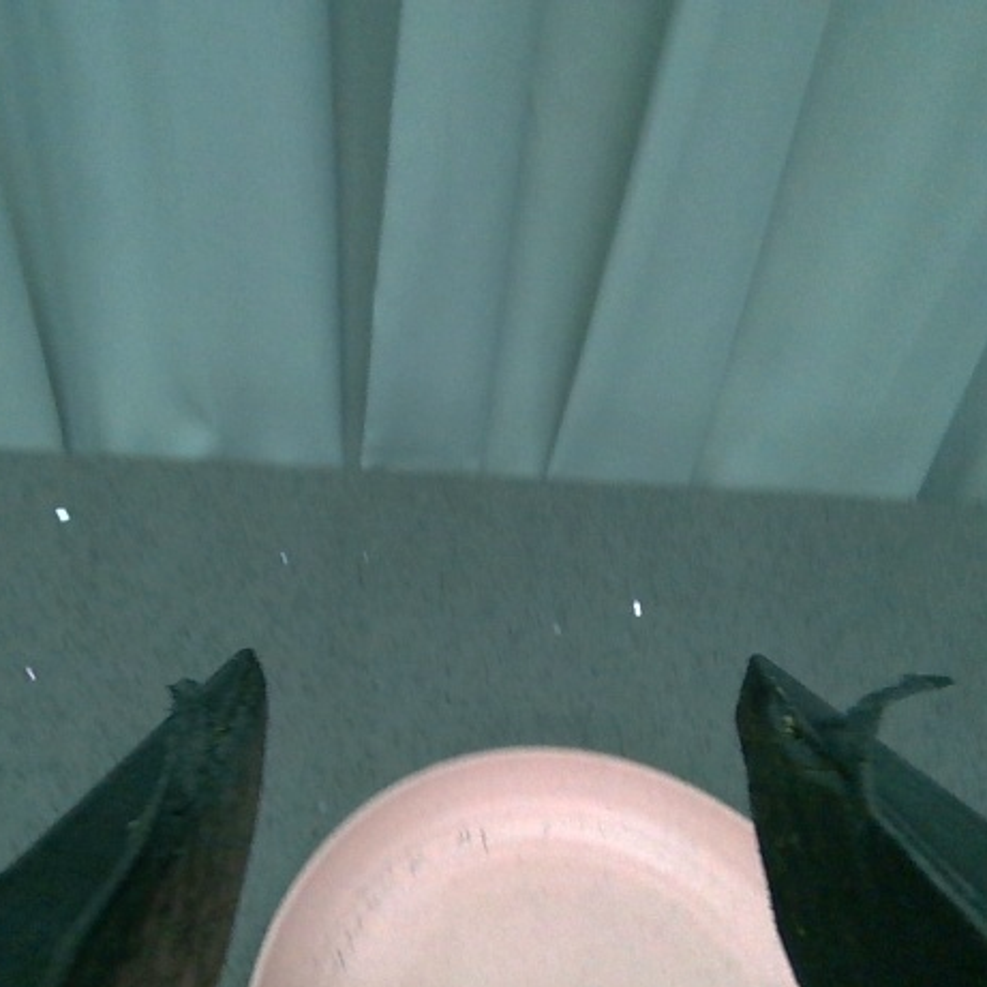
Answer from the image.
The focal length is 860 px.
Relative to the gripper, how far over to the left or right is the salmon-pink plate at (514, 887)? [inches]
Right by 1 inch
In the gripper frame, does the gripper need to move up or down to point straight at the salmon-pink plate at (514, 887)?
Down
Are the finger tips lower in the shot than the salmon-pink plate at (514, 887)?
No
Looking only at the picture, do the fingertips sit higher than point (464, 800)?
Yes
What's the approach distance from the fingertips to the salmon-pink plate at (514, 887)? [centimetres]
About 14 centimetres
